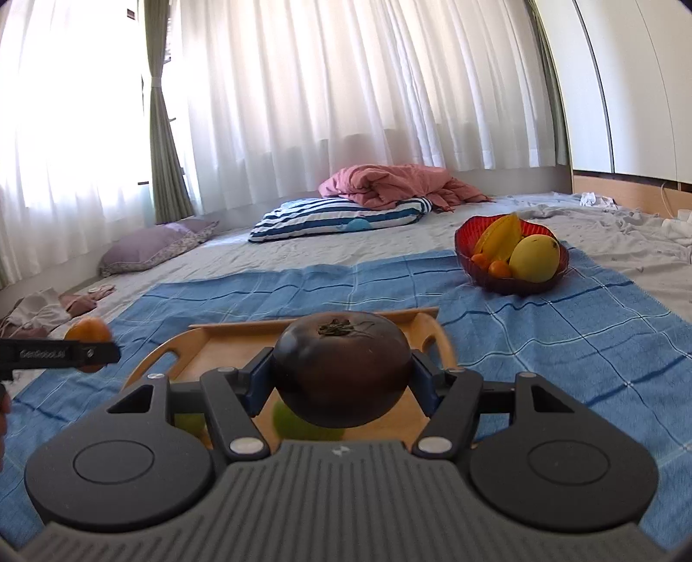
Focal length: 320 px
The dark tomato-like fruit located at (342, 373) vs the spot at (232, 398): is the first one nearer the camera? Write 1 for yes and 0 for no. 0
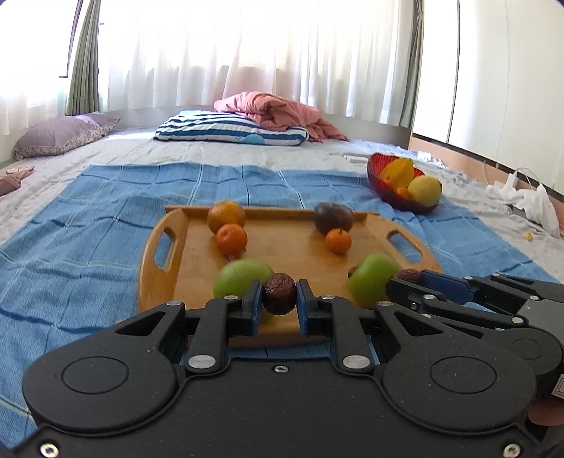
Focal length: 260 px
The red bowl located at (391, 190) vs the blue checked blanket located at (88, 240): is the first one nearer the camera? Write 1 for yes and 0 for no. 0
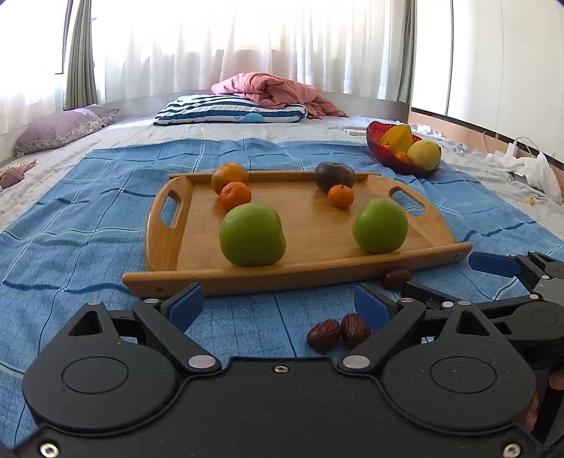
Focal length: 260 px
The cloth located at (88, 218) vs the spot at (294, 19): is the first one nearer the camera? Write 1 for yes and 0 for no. 1
